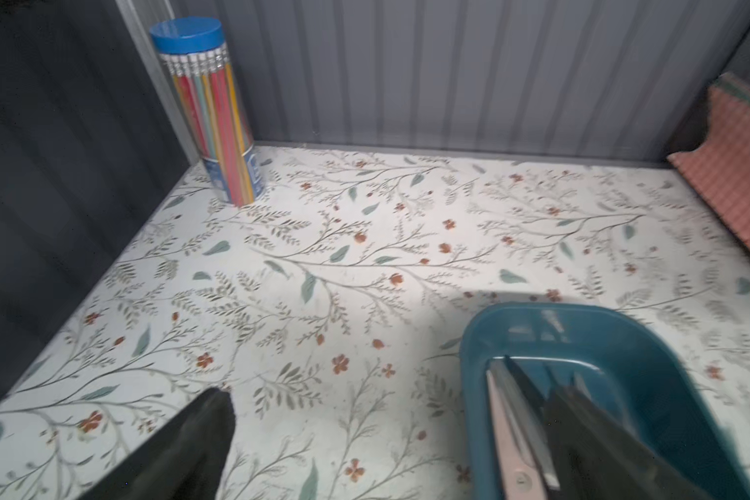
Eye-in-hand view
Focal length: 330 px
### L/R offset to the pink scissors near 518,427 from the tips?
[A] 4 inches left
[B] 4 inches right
B

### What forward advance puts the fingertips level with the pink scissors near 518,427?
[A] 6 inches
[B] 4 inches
B

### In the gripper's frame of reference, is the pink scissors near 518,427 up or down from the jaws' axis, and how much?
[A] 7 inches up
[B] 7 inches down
B

